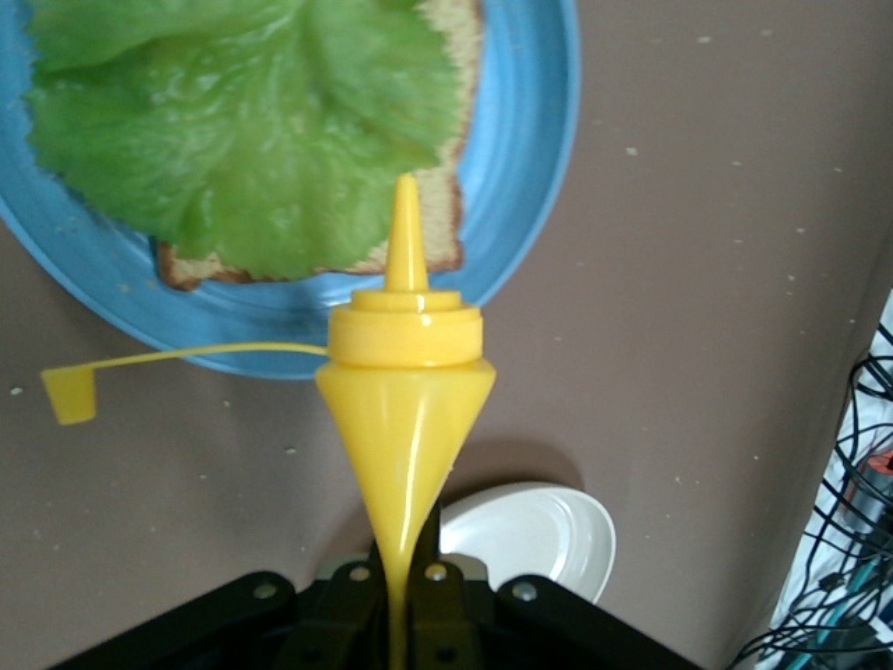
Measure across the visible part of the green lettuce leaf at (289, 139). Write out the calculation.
Real span ~ 11.9 cm
Edges: (31, 139), (445, 139)
Span in pixels = 445 - 31 = 414 px
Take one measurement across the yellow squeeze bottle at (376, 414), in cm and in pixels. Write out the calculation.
Real span ~ 3.4 cm
Edges: (325, 399), (464, 442)
Span in pixels = sqrt((464 - 325)**2 + (442 - 399)**2) = 145 px
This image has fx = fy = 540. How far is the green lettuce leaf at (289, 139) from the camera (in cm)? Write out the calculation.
Depth = focal length * real span / span in pixels = 540 * 11.9 / 414 = 15.5 cm
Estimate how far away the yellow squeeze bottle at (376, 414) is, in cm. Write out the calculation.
Depth = focal length * real span / span in pixels = 540 * 3.4 / 145 = 12.7 cm
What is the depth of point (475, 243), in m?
0.237
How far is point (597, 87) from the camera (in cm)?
25.0
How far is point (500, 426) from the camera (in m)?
0.313
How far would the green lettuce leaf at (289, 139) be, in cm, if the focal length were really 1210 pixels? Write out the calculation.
Depth = focal length * real span / span in pixels = 1210 * 11.9 / 414 = 34.8 cm
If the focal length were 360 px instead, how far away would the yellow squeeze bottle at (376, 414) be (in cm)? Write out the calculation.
Depth = focal length * real span / span in pixels = 360 * 3.4 / 145 = 8.4 cm
